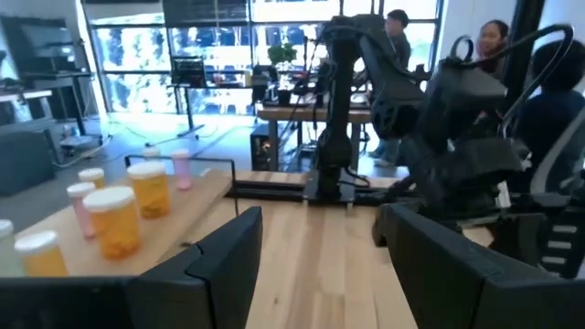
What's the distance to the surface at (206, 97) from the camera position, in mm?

4379 millimeters.

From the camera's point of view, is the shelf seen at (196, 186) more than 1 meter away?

no

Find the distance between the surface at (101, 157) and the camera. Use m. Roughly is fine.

The depth is 3.48 meters.

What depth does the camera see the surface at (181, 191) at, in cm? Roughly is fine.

It's 47 centimeters away.

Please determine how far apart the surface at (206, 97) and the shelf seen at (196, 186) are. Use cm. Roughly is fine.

About 420 centimeters apart.

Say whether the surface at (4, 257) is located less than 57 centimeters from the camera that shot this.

yes

